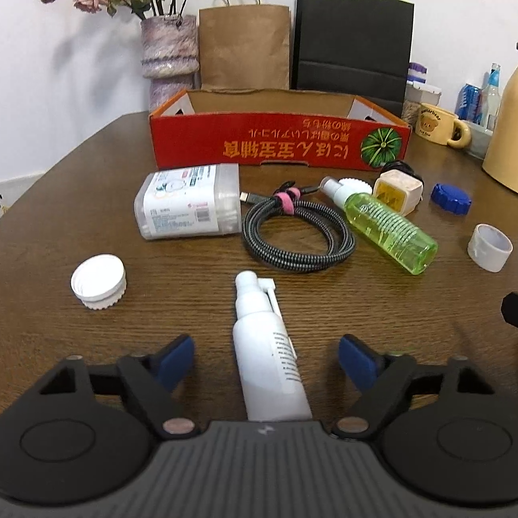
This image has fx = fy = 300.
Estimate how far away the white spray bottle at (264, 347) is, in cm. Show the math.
Actual size: about 2.8 cm
Endpoints: (235, 355), (291, 341)
Apparent size = sqrt((291 - 235)^2 + (355 - 341)^2) = 58 px
Depth = focal length * actual size / apparent size = 300 * 2.8 / 58 = 14.5 cm
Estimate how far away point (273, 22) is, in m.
0.494
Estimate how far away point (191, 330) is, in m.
0.172
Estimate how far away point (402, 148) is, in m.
0.342
